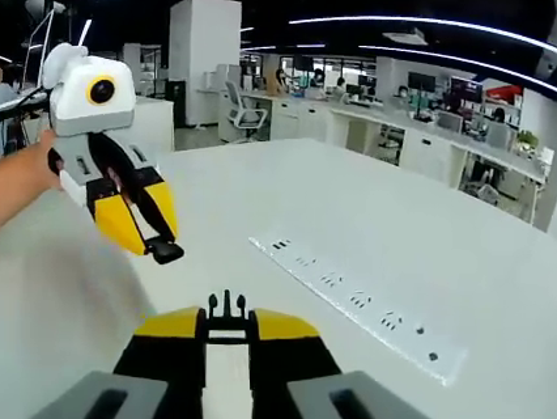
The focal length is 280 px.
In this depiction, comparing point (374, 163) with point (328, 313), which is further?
point (374, 163)

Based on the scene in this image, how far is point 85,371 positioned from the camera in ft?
0.48

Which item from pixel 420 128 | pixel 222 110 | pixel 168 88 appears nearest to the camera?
pixel 420 128

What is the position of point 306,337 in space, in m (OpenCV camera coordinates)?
(0.011, 0.044, 0.087)

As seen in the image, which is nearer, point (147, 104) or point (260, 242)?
point (260, 242)

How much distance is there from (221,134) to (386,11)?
356.2 cm

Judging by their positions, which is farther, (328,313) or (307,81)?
(307,81)

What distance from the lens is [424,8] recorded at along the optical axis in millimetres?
2968

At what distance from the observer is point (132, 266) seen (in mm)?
272

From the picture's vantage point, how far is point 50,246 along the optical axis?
265 mm

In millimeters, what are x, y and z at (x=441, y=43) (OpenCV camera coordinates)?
(3440, -3100, 4039)

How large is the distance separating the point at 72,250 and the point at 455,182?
2.44 m

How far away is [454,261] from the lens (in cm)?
34.4

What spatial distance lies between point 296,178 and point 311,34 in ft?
17.26

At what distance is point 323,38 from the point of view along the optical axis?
4.60 m

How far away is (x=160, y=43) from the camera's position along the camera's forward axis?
4.53 metres

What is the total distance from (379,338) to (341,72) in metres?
5.30

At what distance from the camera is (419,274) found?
1.036 feet

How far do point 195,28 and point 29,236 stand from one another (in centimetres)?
478.8

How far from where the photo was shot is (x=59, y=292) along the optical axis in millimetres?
208

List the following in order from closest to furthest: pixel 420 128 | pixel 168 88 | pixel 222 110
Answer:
1. pixel 420 128
2. pixel 222 110
3. pixel 168 88

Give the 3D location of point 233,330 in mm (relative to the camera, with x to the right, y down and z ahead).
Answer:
(-20, 60, 125)

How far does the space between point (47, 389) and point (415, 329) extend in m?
0.33
